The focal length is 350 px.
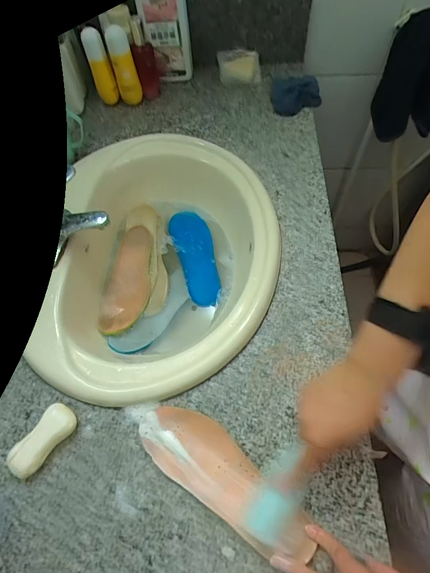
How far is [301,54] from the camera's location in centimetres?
79.9

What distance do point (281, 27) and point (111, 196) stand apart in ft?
1.623

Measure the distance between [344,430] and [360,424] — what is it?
0.056 ft

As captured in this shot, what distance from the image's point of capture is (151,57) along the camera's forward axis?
0.733m

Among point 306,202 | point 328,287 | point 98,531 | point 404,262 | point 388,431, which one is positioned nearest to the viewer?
point 404,262

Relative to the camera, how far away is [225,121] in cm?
72.2

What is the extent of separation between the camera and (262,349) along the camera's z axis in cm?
50.4

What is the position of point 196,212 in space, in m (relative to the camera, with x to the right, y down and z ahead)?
(-0.038, -0.152, 0.728)

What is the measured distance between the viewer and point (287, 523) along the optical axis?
39.0cm

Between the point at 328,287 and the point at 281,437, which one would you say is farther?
the point at 328,287

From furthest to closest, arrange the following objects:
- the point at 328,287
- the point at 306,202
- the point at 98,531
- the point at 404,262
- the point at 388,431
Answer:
the point at 306,202 → the point at 328,287 → the point at 388,431 → the point at 98,531 → the point at 404,262

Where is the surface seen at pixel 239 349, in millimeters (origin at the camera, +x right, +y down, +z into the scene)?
(36, 91, 507)

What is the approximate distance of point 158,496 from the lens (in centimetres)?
42.3

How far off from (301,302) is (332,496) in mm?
253

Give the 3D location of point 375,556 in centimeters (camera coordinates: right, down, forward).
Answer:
(17.3, 29.1, 37.8)

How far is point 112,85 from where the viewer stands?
0.748 meters

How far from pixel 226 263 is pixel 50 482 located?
43.2 cm

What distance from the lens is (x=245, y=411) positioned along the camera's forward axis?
0.464 metres

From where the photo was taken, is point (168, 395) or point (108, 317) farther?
point (108, 317)

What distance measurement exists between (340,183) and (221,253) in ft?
2.120

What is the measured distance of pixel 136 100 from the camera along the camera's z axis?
2.505 ft

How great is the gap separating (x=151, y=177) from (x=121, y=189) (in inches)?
2.68

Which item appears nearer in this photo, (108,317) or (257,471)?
(257,471)
